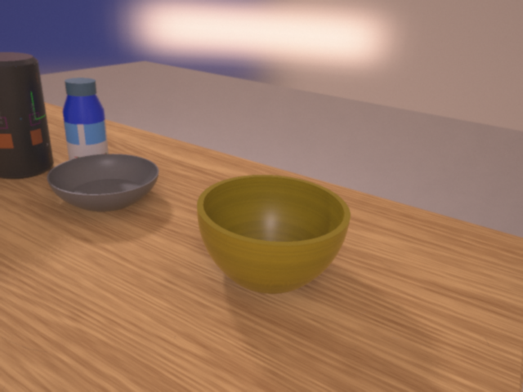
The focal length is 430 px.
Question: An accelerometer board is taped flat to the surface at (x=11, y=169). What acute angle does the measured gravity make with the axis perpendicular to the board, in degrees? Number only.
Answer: 90

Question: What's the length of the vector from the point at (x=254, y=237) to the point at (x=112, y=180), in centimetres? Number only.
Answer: 18.7

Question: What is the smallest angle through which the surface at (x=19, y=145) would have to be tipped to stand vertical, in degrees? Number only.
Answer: 0

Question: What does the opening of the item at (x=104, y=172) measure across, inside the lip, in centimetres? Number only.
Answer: 10.0

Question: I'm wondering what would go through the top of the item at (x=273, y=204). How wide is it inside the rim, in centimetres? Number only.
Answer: 10.4

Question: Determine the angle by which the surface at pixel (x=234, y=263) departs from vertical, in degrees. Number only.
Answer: 15

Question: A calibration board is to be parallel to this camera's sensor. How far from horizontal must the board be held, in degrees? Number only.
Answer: 64

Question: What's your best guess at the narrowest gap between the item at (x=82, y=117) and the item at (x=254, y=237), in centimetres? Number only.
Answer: 18.8

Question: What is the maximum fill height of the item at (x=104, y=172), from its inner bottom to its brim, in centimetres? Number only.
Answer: 2.3

